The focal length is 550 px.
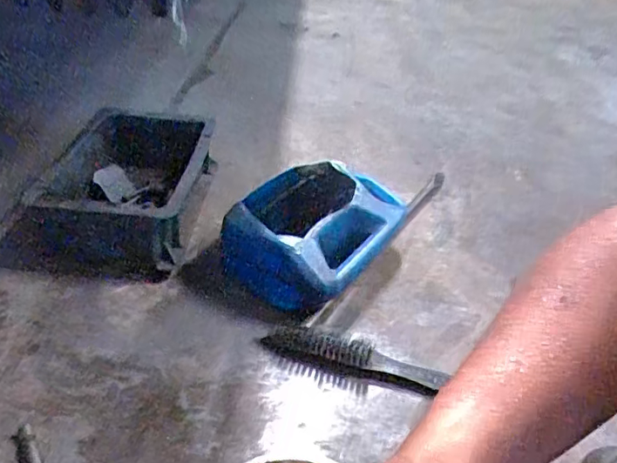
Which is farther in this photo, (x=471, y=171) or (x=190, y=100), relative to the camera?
(x=190, y=100)

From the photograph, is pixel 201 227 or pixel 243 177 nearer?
pixel 201 227

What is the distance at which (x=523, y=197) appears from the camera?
43.10 inches

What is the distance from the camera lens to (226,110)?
133.4cm

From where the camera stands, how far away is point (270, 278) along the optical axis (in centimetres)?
78.7

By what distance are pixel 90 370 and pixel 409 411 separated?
40.4 cm

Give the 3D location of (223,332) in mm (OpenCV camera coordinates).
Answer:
(-117, 138, 749)

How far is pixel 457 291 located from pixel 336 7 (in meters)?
1.69

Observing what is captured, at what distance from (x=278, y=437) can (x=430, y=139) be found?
2.701 feet

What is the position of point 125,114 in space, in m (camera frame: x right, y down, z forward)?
(-0.331, -0.212, 0.985)

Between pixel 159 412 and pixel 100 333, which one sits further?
pixel 100 333

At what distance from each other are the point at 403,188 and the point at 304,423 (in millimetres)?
531

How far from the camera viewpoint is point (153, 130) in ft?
3.30

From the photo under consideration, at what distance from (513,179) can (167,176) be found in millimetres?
703

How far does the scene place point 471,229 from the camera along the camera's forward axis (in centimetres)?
100.3

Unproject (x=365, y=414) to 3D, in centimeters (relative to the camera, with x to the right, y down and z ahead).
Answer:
(7.0, 22.5, 67.0)

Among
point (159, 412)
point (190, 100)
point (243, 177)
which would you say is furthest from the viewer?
point (190, 100)

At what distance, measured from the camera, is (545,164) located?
1161 mm

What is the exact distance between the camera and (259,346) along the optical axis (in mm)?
736

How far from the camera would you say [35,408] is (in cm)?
62.8

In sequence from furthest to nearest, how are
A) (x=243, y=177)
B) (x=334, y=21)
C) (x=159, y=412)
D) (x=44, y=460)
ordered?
(x=334, y=21), (x=243, y=177), (x=159, y=412), (x=44, y=460)

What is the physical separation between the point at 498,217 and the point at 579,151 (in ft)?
1.12

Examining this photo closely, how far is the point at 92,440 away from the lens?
1.980 feet
